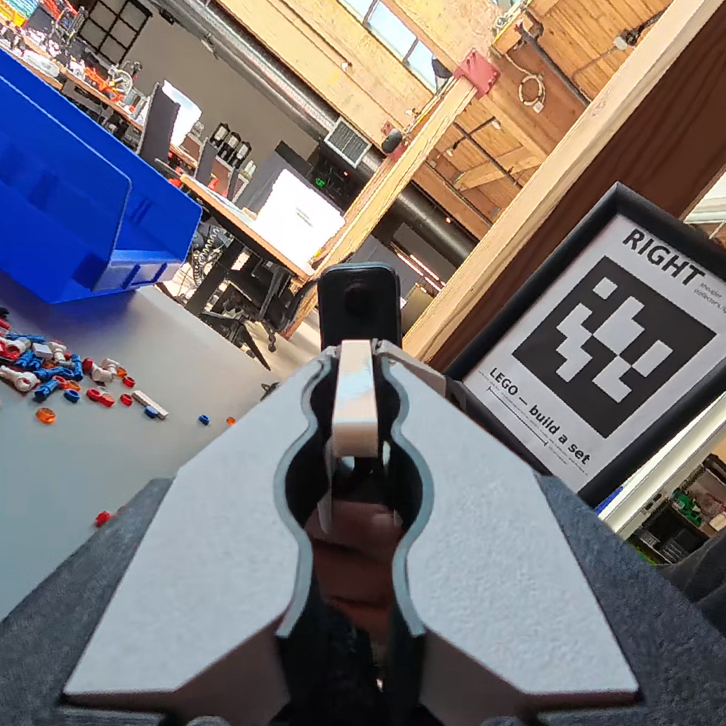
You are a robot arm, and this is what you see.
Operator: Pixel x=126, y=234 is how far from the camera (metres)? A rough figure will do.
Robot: Looks like 0.57m.
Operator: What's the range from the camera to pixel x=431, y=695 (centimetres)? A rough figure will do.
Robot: About 7cm from the camera.
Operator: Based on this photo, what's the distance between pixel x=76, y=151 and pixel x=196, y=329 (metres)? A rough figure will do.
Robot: That's roughly 0.25m.
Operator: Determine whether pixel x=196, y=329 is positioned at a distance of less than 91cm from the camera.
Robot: yes
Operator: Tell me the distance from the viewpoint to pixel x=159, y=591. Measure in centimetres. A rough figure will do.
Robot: It's 7cm away.
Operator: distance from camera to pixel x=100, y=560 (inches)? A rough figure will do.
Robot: Depth: 3in.
